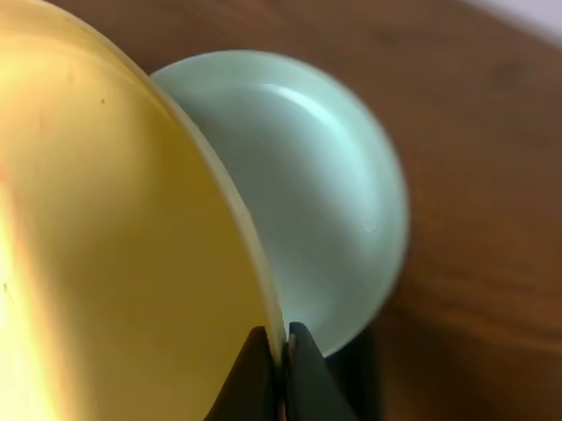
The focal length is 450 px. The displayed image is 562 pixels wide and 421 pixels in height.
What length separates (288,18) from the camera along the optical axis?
1.209 ft

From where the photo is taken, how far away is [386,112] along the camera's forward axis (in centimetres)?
37.6

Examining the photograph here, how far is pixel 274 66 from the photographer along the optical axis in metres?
0.29

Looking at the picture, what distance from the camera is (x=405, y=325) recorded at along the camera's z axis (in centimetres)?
31.7

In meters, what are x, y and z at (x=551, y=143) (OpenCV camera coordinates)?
(0.269, -0.067, 0.447)

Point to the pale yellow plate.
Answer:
(37, 227)

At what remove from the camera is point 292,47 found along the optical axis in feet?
1.18

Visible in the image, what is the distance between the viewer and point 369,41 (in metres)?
0.40

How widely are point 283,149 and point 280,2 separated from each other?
0.519 ft

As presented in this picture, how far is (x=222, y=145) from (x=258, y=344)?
208mm

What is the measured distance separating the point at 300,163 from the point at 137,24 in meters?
0.16

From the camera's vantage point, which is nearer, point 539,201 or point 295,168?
point 295,168

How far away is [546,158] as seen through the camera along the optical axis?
436 mm

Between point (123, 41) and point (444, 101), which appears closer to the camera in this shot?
point (123, 41)

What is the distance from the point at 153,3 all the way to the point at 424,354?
320 mm

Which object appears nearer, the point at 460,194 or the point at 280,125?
the point at 280,125

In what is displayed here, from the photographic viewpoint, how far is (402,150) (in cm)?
36.9

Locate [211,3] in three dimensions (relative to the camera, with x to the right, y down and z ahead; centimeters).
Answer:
(-5.5, -16.3, 34.3)
